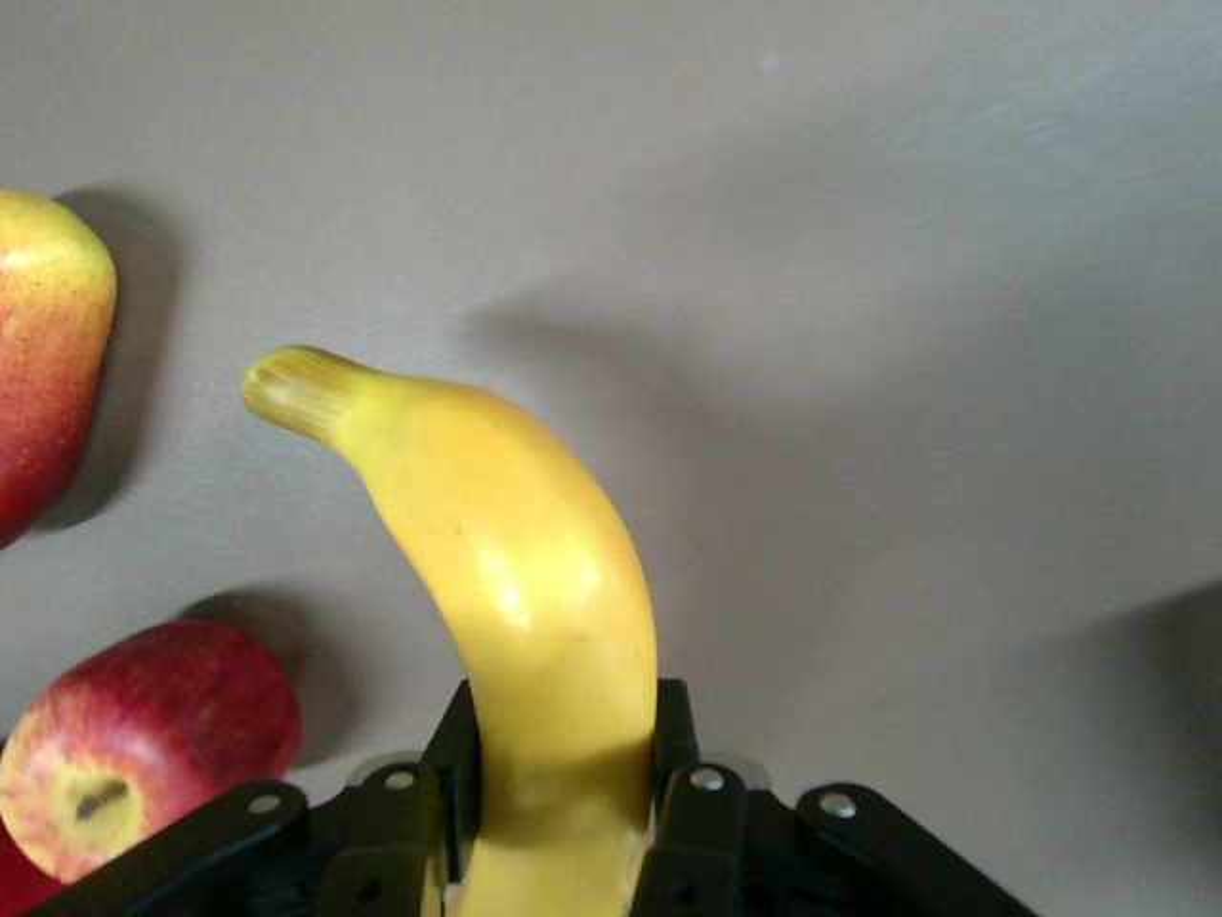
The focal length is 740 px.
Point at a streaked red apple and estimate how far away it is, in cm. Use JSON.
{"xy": [58, 268], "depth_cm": 19.3}
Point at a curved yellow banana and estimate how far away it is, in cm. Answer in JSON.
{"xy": [510, 533], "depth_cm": 13.2}
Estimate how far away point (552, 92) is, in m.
0.211
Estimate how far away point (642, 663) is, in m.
0.139
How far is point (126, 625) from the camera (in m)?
0.254
